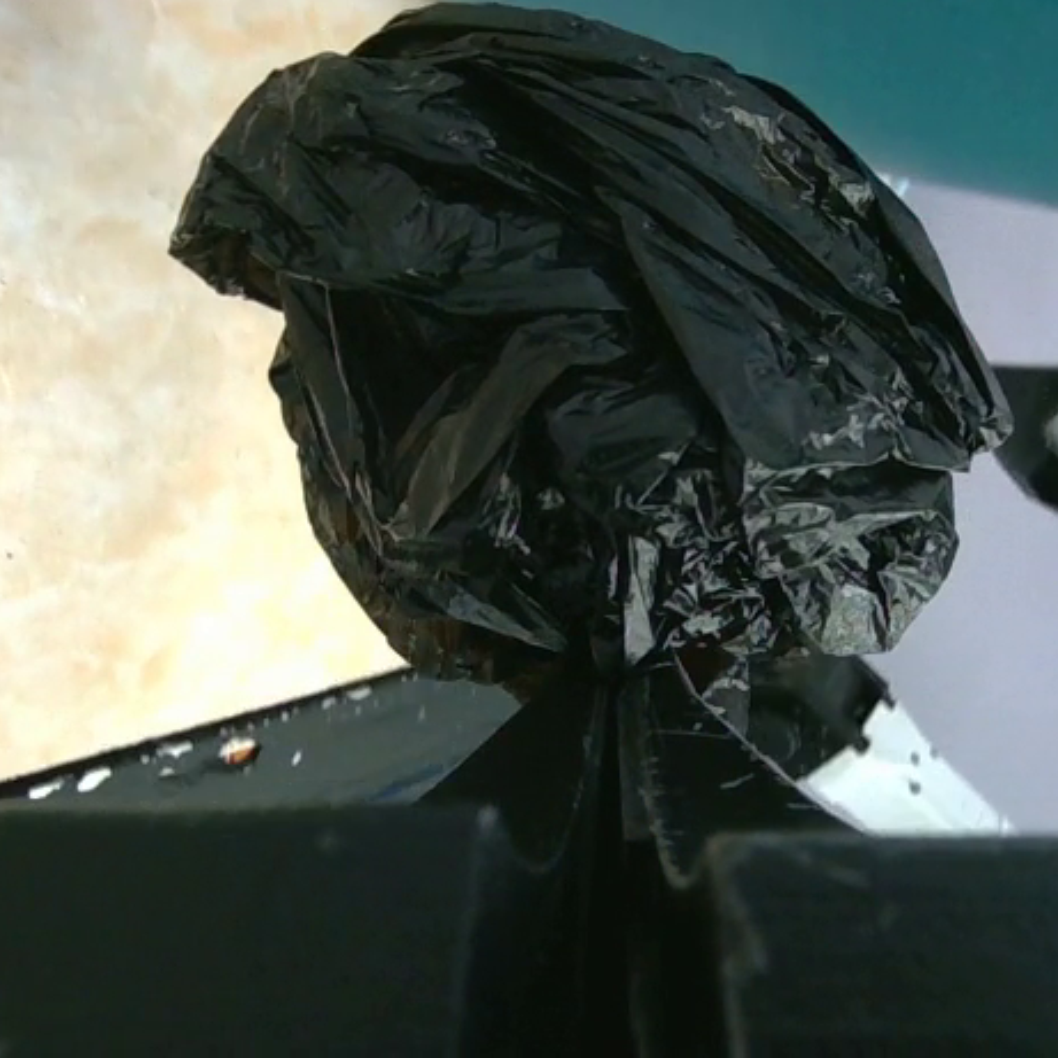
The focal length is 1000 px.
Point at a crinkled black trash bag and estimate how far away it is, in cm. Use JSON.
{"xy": [634, 382], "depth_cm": 12.2}
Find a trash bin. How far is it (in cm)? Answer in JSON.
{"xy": [1052, 81], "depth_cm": 25.0}
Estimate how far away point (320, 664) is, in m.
0.427
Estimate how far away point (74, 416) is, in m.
0.305
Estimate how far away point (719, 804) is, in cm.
7.9
